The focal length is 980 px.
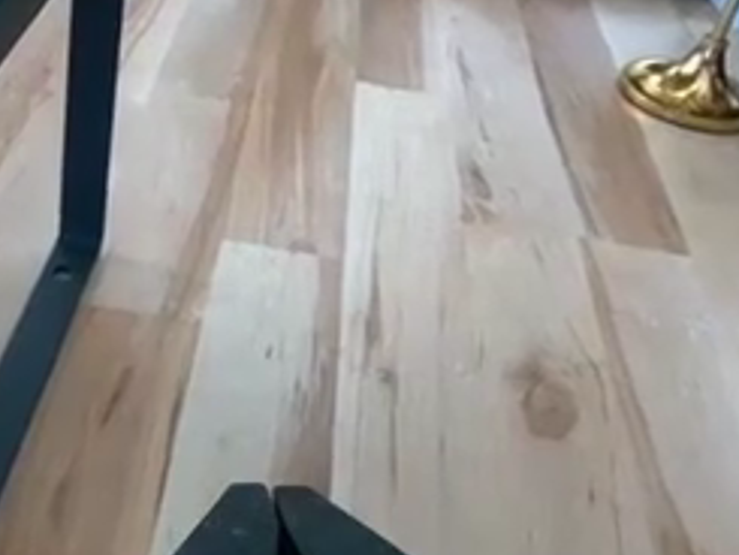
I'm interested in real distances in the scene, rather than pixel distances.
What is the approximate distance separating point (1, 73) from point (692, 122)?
31.6cm

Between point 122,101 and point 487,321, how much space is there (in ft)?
0.605

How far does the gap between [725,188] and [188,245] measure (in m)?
0.239

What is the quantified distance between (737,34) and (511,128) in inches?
8.41

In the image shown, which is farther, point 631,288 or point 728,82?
point 728,82

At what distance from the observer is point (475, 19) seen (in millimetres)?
560

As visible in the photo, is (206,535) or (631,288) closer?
(206,535)

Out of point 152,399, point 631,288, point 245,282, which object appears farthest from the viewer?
point 631,288

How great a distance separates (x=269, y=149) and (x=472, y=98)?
0.384ft

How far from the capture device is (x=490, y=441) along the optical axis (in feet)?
0.966

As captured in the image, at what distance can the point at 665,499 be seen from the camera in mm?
291

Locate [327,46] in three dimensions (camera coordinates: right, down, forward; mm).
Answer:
(-23, -112, 498)

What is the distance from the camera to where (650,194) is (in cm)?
43.7

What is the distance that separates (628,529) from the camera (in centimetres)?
27.9

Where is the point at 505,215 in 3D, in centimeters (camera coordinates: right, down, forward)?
(5.0, -2.3, 39.9)

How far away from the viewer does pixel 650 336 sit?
355 mm

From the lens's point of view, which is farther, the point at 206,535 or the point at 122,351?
the point at 122,351

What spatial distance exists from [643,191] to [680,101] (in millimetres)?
86

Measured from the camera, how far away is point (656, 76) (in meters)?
0.513

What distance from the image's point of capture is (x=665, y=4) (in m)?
0.627

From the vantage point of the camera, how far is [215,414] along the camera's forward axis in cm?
27.8

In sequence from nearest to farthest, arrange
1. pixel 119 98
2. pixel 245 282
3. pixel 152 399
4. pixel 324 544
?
pixel 324 544 → pixel 152 399 → pixel 245 282 → pixel 119 98

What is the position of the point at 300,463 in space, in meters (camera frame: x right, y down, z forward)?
(-0.020, 0.052, 0.270)
